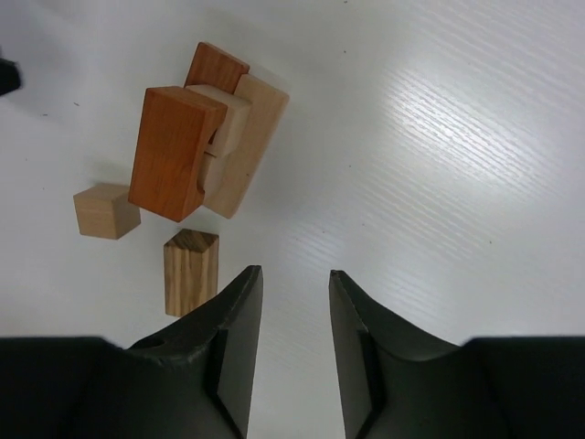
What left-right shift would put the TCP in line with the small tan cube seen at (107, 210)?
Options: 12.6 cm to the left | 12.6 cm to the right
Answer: 12.6 cm to the left
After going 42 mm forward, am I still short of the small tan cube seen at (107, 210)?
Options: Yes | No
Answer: Yes
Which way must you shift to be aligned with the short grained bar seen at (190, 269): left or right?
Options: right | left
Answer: left
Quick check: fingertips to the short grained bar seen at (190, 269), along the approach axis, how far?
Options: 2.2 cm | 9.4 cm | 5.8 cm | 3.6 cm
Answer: 5.8 cm
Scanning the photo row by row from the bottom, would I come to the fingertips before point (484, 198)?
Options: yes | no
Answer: yes
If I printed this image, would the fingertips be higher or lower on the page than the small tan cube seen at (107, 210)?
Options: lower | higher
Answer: lower
